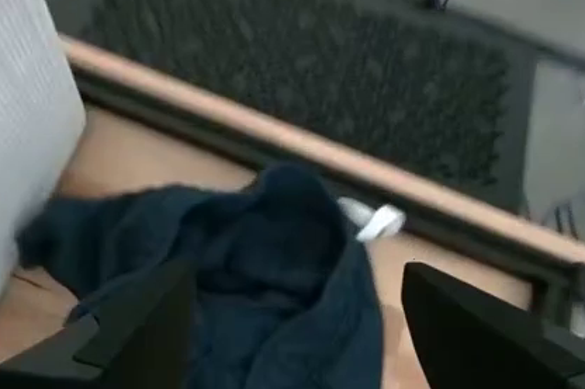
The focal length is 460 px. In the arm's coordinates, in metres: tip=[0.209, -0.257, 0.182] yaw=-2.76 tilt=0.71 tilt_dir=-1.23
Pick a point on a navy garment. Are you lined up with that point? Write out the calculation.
Navy garment: at (283, 379)
Spot straight below the gripper: (267, 329)
Error right in the picture ≈ 0.009 m
Error up in the picture ≈ -0.027 m
Picture right, in the arm's axes = (cos(yaw), sin(yaw)) = (cos(-2.76), sin(-2.76)) = (-0.928, -0.372)
Picture up, in the arm's axes = (-sin(yaw), cos(yaw)) = (0.372, -0.928)
Move = error right × picture right + error up × picture up = 0.009 × (-0.928, -0.372) + (-0.027) × (0.372, -0.928) = (-0.018, 0.022) m
New position = tip + move = (0.209, -0.257) + (-0.018, 0.022) = (0.191, -0.235) m
Length of the move = √((-0.018)² + 0.022²) = 0.028 m
Lined up (within 0.02 m)? 0.028 ≥ 0.02, so no
